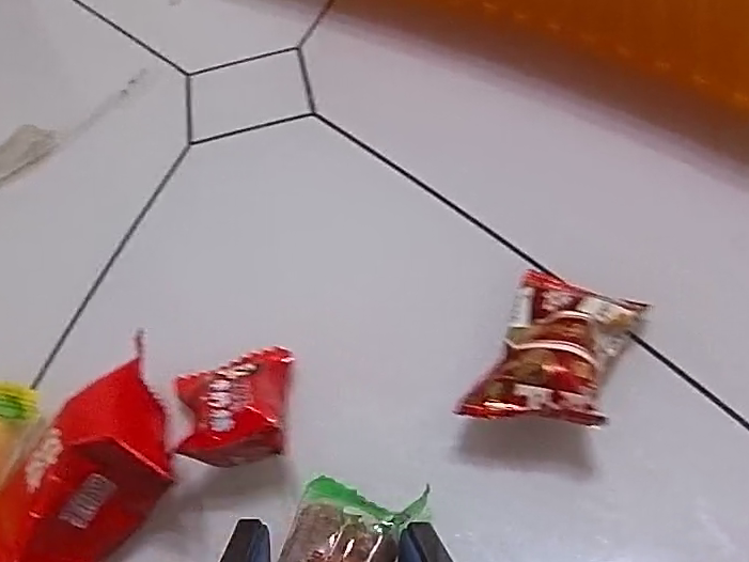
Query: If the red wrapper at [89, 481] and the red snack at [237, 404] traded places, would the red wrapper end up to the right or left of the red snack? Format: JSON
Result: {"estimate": "right"}
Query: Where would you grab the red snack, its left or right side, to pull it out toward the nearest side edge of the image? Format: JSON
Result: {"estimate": "left"}
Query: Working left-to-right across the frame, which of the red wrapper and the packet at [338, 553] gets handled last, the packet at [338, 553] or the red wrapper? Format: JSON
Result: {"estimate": "the packet"}
